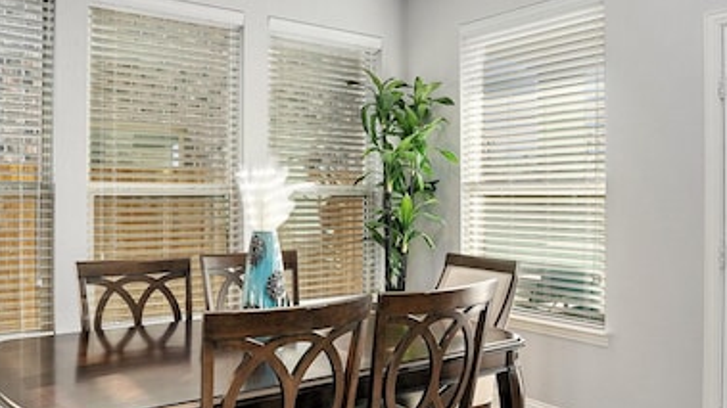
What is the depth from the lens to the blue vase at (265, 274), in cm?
249.5
